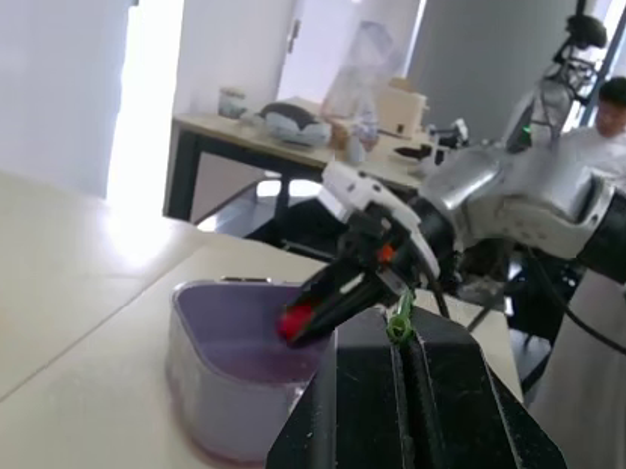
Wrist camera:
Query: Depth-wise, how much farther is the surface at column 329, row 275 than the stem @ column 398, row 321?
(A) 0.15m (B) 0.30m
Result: (B)
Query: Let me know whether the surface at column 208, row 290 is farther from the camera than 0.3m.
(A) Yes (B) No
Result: (A)
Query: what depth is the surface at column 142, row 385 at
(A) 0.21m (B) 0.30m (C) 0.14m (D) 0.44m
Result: (D)
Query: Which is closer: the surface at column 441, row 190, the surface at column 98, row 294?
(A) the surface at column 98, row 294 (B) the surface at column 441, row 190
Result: (B)
